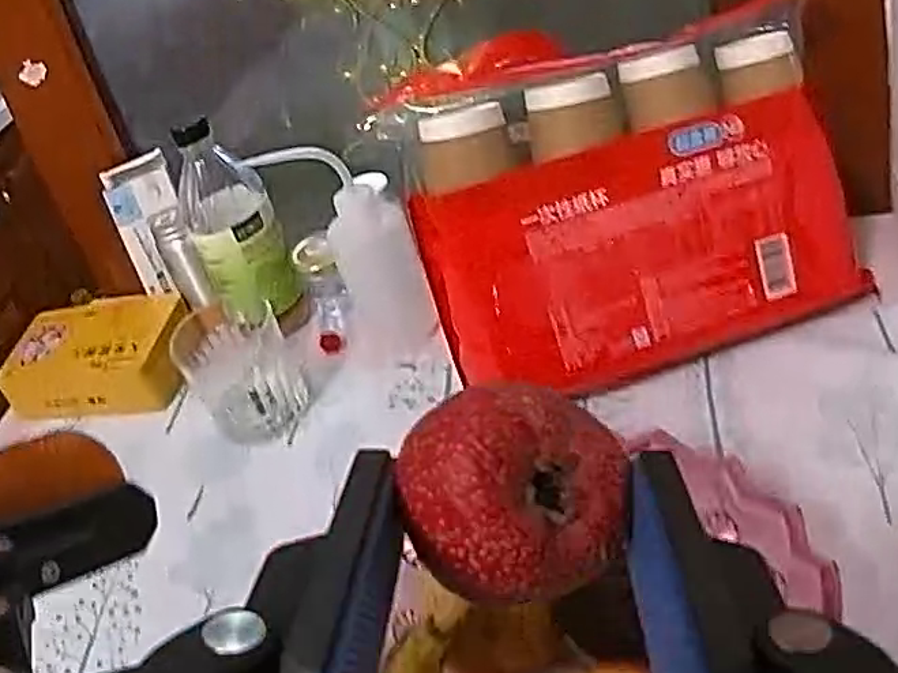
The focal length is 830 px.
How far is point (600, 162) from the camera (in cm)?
49.9
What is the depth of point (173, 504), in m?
0.548
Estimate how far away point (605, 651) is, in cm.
34.8
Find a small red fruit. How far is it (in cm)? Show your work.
Location: (513, 482)
Endpoints: (511, 384), (511, 602)
Apparent size = 602 - 384 = 218 px
Actual size: about 3.0 cm
Distance from the camera = focal length * actual size / apparent size = 830 * 3.0 / 218 = 11.4 cm
